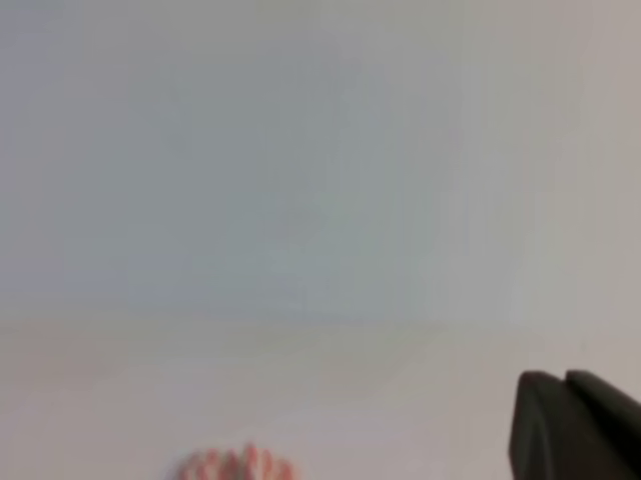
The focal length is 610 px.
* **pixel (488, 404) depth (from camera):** 456 millimeters.
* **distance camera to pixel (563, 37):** 495 millimeters.
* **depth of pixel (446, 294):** 587 millimeters.
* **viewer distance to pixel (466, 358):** 514 millimeters.
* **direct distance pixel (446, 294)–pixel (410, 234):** 72 millimeters.
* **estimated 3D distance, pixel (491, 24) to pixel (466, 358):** 273 millimeters.
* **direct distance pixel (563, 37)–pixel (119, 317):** 428 millimeters.
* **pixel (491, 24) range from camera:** 492 millimeters.
